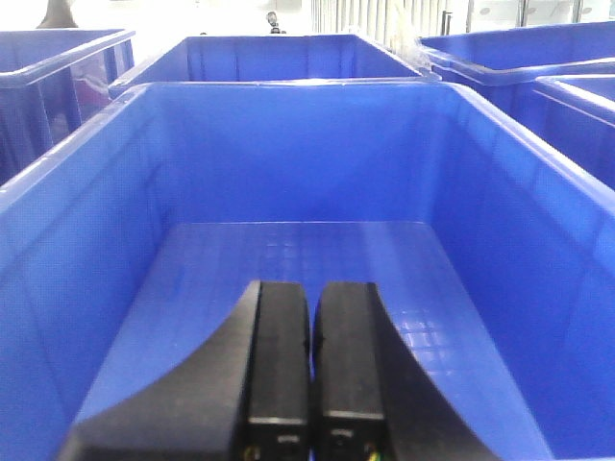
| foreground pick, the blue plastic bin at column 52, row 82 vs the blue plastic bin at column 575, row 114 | blue plastic bin at column 575, row 114 |
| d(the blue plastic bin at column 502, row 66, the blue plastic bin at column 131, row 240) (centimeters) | 77.6 |
